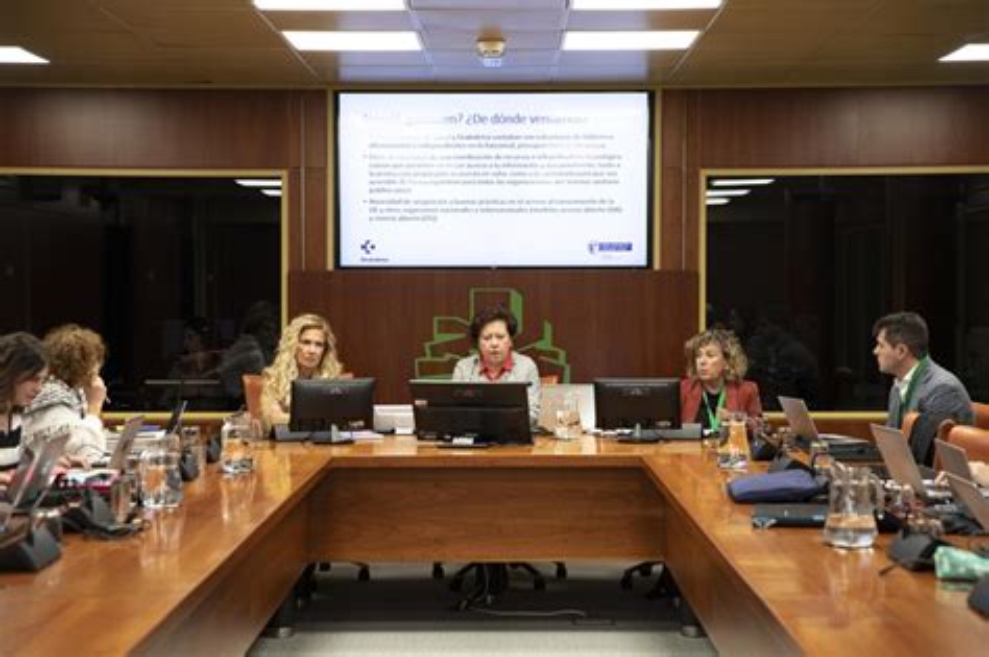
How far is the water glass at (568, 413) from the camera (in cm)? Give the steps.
Edge pixels: (568, 392), (568, 439)
Physical span ≈ 22.2 cm
Apparent span = 439 - 392 = 47 px
Focal length ≈ 1160 px
Depth = focal length × physical span / apparent span = 1160 × 22.2 / 47 = 547.9 cm
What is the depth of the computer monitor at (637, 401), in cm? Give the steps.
Edge pixels: (594, 404), (680, 401)
Physical span ≈ 39.7 cm
Apparent span = √((680 - 594)² + (404 - 401)²) = 86 px
Depth = focal length × physical span / apparent span = 1160 × 39.7 / 86 = 535.5 cm
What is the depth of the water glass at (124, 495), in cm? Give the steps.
Edge pixels: (119, 474), (125, 523)
Physical span ≈ 13.1 cm
Apparent span = √((125 - 119)² + (523 - 474)²) = 49 px
Depth = focal length × physical span / apparent span = 1160 × 13.1 / 49 = 310.1 cm
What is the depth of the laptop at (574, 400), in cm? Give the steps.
Edge pixels: (539, 407), (594, 407)
Physical span ≈ 27.6 cm
Apparent span = 594 - 539 = 55 px
Depth = focal length × physical span / apparent span = 1160 × 27.6 / 55 = 582.1 cm
